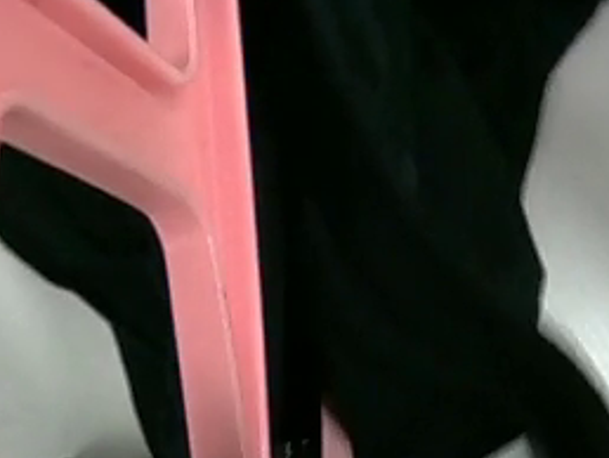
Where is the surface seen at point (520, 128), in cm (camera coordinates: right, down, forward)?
(8.4, -3.8, 37.3)

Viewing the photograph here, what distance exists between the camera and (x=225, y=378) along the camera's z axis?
4.06 inches

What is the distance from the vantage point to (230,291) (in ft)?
0.35

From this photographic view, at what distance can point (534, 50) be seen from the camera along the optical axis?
37.6cm

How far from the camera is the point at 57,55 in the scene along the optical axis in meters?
0.08

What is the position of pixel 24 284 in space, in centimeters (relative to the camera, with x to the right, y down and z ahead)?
(-11.3, 2.3, 37.3)

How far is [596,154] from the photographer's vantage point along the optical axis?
0.38m

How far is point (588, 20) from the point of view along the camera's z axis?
15.38 inches

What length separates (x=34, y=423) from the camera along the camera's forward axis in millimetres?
359

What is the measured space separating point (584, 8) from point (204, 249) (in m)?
0.32

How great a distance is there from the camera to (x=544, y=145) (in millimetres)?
382

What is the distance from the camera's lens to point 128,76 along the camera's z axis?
90 mm

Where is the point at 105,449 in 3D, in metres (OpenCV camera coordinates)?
(-0.078, 0.086, 0.355)
